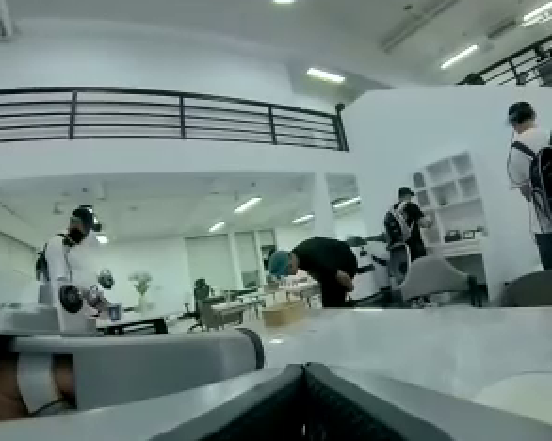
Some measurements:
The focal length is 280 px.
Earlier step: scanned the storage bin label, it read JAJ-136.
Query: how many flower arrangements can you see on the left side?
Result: There is one.
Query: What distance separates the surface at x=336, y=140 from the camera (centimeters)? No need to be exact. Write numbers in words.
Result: five hundred five centimetres
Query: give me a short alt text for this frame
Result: People working in a bright white room
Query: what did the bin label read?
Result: JAJ-136
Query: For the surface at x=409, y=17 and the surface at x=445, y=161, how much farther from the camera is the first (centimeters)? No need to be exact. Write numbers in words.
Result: one hundred sixty-four centimetres
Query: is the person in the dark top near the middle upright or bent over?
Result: They're bent over at the waist.
